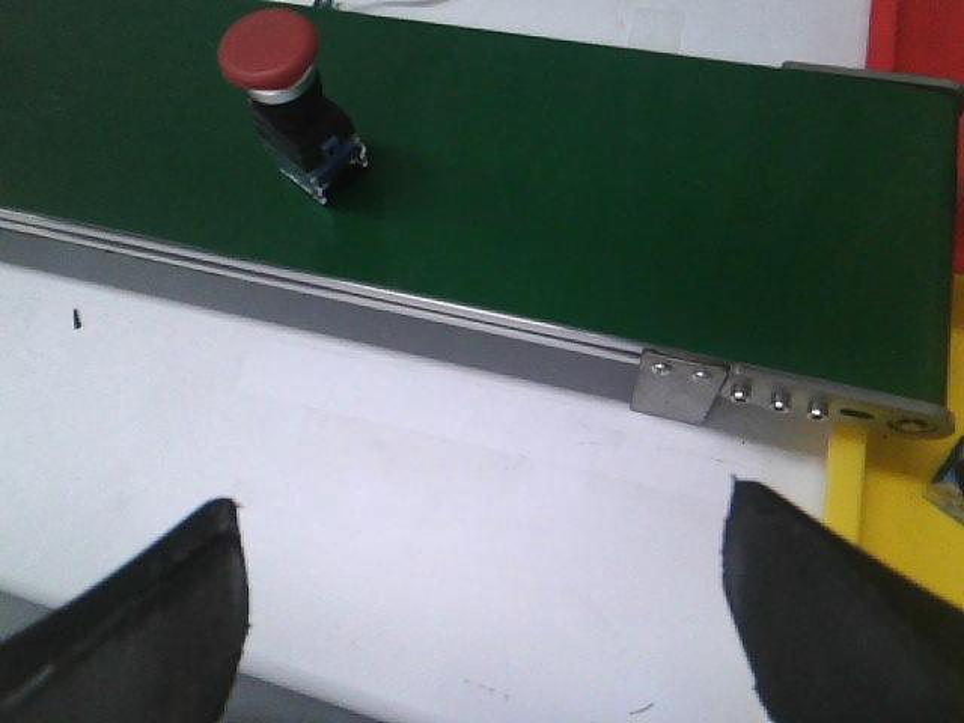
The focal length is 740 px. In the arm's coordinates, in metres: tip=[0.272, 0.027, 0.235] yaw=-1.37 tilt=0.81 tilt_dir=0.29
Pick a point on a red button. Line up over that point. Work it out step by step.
Red button: at (268, 48)
Where the gripper would land: (544, 647)
Gap right in the picture: about -0.084 m
Gap up in the picture: about 0.194 m
Picture right, in the arm's axes = (cos(yaw), sin(yaw)) = (cos(-1.37), sin(-1.37)) = (0.199, -0.980)
Picture up, in the arm's axes = (-sin(yaw), cos(yaw)) = (0.980, 0.199)
Move = gap right * picture right + gap up * picture up = -0.084 * (0.199, -0.980) + 0.194 * (0.980, 0.199) = (0.173, 0.121) m
New position = tip + move = (0.272, 0.027) + (0.173, 0.121) = (0.445, 0.148) m
Distance to move = sqrt(0.173^2 + 0.121^2) = 0.211 m
Already lined up (within 0.02 m)? 0.211 >= 0.02, so no
